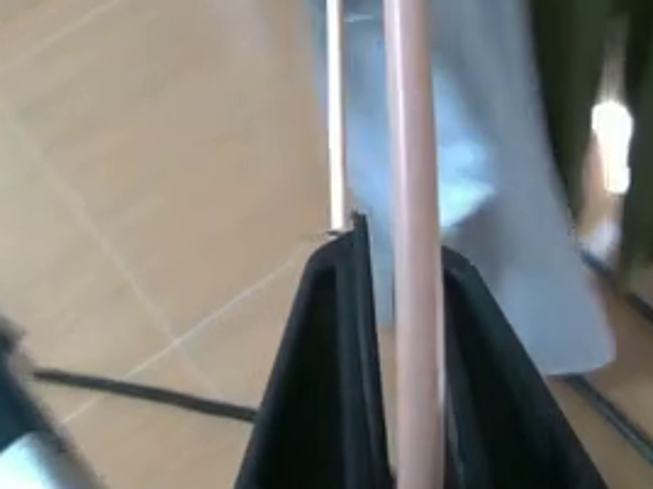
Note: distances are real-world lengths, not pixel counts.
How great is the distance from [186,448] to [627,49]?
0.818 meters

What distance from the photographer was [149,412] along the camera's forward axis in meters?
1.190

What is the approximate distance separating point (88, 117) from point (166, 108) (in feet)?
0.518

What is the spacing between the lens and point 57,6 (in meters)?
1.699

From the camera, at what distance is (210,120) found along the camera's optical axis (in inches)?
57.50

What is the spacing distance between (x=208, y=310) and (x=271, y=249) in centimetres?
14.2

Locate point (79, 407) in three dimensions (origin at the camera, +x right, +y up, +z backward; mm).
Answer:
(-382, -253, -1219)

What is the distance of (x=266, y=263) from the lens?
4.233ft

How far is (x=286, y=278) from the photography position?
127.6 cm

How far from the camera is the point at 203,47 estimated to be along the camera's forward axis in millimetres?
1551

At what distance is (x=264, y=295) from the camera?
1262 mm

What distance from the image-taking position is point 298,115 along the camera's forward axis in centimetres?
142.4

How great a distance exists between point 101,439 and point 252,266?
355 millimetres

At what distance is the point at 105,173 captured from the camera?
1451mm

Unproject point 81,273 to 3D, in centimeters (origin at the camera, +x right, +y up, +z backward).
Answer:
(-41.6, -5.1, -135.7)

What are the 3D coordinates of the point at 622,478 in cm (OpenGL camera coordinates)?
(38.4, -30.4, -101.4)

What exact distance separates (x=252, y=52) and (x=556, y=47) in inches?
38.92

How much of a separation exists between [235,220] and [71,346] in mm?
337
